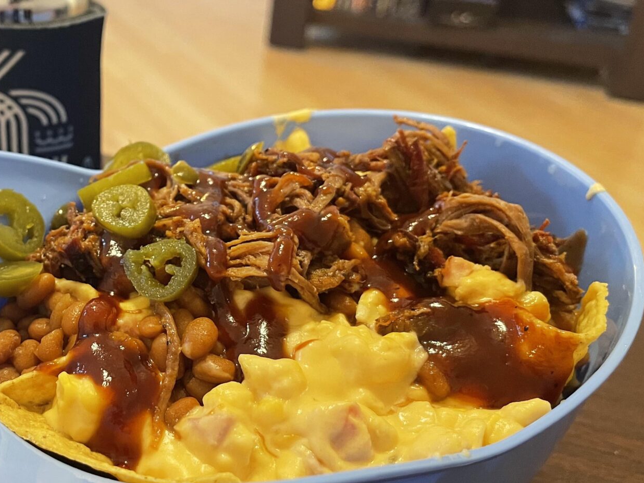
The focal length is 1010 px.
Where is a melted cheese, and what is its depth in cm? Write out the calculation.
Location: (313, 398)
Opposite edges: (53, 426), (545, 403)
Span in the image = sqrt((545 - 53)**2 + (426 - 403)**2) = 493 px
Real span ~ 15.6 cm
Depth = focal length * real span / span in the image = 1010 * 15.6 / 493 = 32.0 cm
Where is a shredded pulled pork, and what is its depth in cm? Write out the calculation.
Location: (331, 225)
Opposite edges: (55, 229), (583, 237)
Span in the image = sqrt((583 - 55)**2 + (237 - 229)**2) = 528 px
Real span ~ 19.9 cm
Depth = focal length * real span / span in the image = 1010 * 19.9 / 528 = 38.1 cm
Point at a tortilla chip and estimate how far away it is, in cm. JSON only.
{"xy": [60, 443], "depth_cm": 31.3}
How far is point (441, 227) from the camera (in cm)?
38.4
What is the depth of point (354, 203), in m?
0.384
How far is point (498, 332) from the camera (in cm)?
34.2
